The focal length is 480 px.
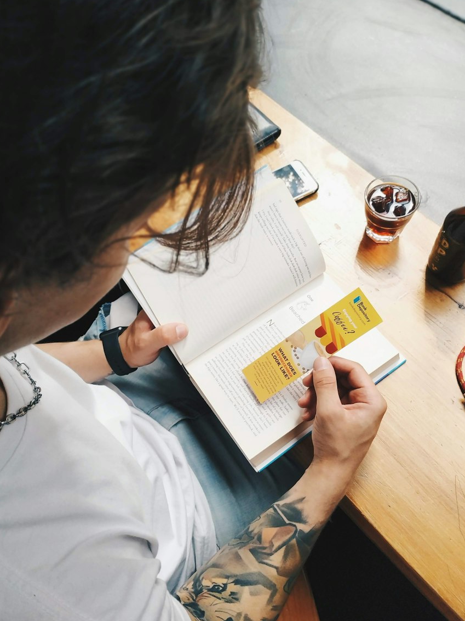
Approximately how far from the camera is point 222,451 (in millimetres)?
882

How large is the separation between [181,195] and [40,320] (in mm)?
171

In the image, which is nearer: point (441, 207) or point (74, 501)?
point (74, 501)

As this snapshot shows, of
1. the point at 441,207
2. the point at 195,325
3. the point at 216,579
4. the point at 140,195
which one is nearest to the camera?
the point at 140,195

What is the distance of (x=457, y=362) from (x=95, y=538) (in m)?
0.60

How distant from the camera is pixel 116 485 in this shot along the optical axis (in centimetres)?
61

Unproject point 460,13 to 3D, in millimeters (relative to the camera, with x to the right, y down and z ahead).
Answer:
(661, -857, 1432)

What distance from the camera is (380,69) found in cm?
136

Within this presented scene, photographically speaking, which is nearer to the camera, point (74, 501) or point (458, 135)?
point (74, 501)

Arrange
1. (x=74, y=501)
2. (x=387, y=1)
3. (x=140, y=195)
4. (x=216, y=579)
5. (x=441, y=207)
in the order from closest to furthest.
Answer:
(x=140, y=195) → (x=74, y=501) → (x=216, y=579) → (x=441, y=207) → (x=387, y=1)

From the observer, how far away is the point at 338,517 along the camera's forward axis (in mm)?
1363

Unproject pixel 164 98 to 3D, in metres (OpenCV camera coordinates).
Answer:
(-0.05, -0.14, 0.33)

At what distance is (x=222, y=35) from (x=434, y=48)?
1.31 m

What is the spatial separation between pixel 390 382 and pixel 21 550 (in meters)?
0.58

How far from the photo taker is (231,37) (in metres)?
0.34

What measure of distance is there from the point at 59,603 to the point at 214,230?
42 cm

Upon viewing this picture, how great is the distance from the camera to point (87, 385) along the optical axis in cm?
79

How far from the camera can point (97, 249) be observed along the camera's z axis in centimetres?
39

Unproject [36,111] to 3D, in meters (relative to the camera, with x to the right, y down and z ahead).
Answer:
(-0.12, -0.12, 0.30)

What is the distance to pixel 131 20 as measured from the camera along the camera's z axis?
1.01 feet

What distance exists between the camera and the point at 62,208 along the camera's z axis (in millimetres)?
335

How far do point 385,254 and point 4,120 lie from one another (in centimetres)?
73
